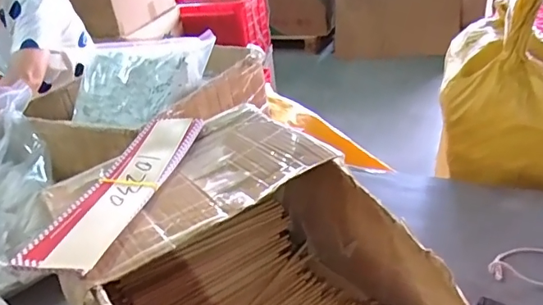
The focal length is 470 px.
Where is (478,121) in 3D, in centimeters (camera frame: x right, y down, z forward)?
(37.1, -5.5, 84.0)

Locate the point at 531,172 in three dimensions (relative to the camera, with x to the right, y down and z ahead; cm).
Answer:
(48.4, 3.8, 87.6)

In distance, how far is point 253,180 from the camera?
491mm

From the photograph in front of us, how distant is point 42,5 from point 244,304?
1.013 m

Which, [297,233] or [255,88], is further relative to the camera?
[255,88]

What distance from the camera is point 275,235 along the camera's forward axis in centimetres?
65.7

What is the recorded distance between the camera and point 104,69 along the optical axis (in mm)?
873

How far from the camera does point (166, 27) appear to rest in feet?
7.563

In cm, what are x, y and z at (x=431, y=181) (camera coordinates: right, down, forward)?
(27.6, 5.0, 80.9)

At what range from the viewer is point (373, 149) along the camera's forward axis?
2837mm

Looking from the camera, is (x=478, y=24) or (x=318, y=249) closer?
(x=318, y=249)

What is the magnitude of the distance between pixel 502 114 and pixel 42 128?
0.766m

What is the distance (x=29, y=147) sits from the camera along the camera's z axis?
736 millimetres

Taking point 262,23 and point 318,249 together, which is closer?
point 318,249

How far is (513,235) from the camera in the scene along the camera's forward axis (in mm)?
672

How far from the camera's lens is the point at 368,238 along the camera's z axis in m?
0.536

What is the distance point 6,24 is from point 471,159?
1.186m

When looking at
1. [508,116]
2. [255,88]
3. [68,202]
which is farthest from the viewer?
[255,88]

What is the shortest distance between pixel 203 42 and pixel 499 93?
0.526 m

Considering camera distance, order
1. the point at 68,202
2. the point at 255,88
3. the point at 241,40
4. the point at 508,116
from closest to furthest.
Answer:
the point at 68,202 → the point at 508,116 → the point at 255,88 → the point at 241,40

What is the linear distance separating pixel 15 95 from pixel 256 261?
47.8cm

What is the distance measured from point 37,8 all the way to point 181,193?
3.011 ft

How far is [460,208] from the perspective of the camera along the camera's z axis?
28.60 inches
